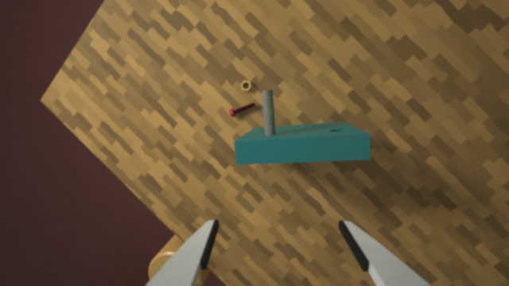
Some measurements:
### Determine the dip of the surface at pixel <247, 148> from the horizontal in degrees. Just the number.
0

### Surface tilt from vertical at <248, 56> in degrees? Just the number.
90

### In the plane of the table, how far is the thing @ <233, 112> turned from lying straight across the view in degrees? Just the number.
21

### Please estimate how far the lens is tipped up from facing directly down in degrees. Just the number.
14

